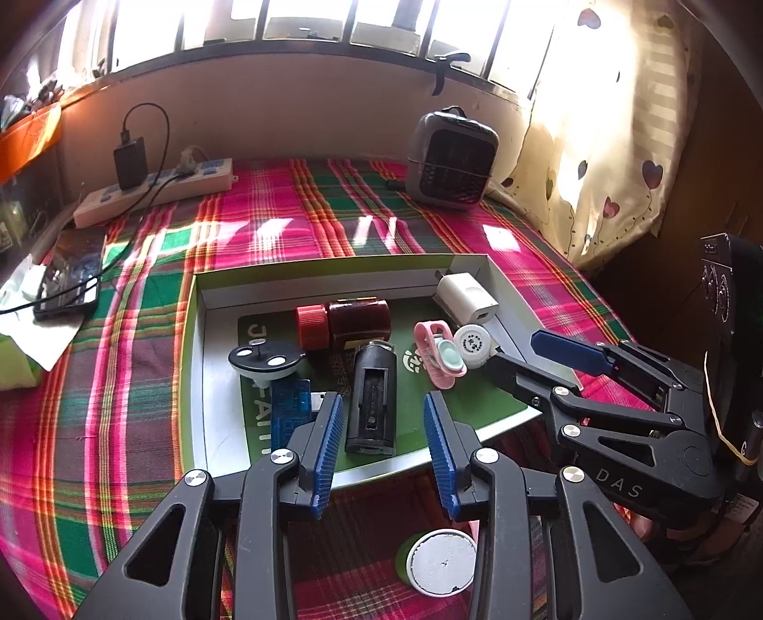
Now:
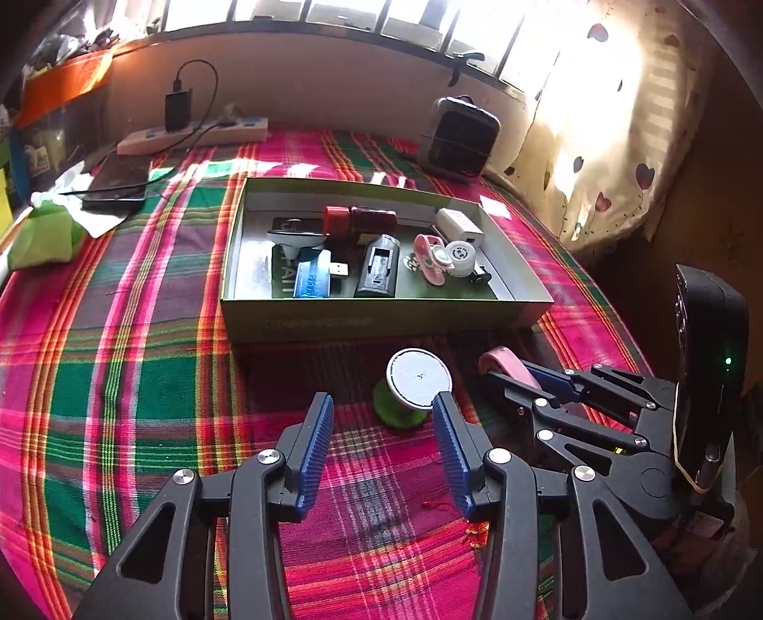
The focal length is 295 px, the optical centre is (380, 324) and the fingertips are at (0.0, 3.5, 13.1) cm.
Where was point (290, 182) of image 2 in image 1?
[251, 271]
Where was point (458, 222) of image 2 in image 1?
[467, 294]
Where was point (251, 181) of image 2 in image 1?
[203, 277]
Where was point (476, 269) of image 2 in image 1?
[492, 354]
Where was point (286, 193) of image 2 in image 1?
[249, 284]
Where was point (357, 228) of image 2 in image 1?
[340, 333]
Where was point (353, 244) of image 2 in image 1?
[339, 351]
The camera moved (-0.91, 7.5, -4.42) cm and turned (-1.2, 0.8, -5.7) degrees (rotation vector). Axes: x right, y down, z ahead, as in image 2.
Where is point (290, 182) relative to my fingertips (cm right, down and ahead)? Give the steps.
In image 1: (251, 271)
Lens distortion: too large to triangulate
Estimated depth ≈ 22.7 cm
Right of the camera ≈ -7.9 cm
Down from the camera ≈ -12.3 cm
Offset = (right, down, depth) − fingertips = (-7.9, -12.3, 22.7) − (0.0, 3.5, 13.1) = (-7.9, -15.8, 9.6) cm
Between the fingers? no
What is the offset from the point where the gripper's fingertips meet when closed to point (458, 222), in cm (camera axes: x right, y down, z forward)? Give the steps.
In image 1: (467, 294)
Lens distortion: too large to triangulate
Estimated depth ≈ 25.3 cm
Right of the camera ≈ 7.2 cm
Down from the camera ≈ -9.3 cm
Offset = (right, down, depth) − fingertips = (7.2, -9.3, 25.3) − (0.0, 3.5, 13.1) = (7.2, -12.8, 12.2) cm
Between the fingers? no
